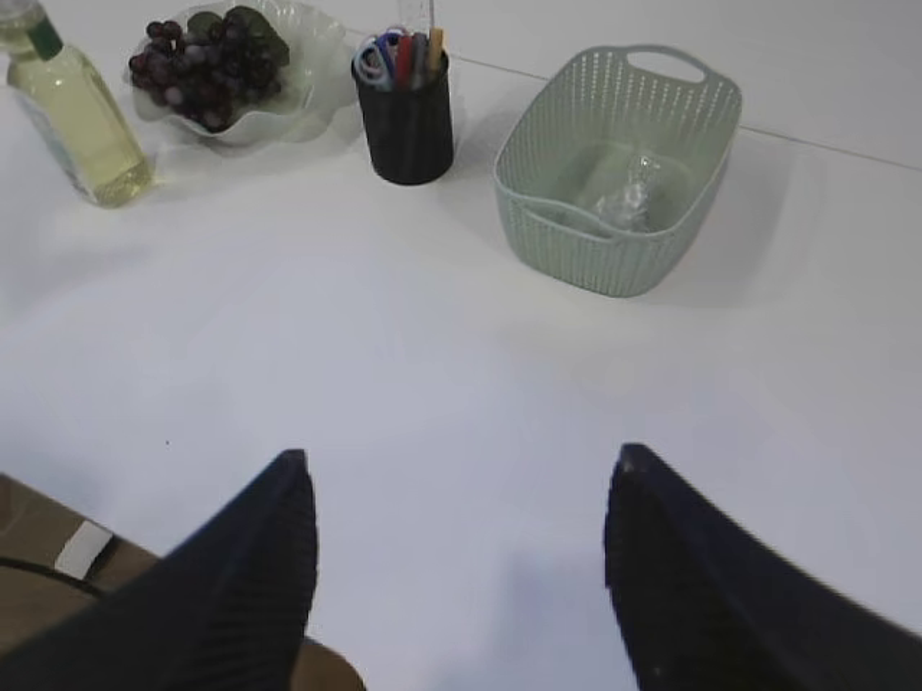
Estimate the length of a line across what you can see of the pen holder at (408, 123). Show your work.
True span ≈ 7.6 cm
Edges: (364, 128), (450, 116)
Span in the image = √((450 - 364)² + (128 - 116)²) = 87 px
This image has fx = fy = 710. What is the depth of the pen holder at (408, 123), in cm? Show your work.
Distance = focal length · true span / span in the image = 710 · 7.6 / 87 = 62.0 cm
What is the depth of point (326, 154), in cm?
68.5
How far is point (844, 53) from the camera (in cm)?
73.5
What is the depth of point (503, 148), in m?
0.536
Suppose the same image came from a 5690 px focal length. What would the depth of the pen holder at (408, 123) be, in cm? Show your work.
Distance = focal length · true span / span in the image = 5690 · 7.6 / 87 = 497.1 cm
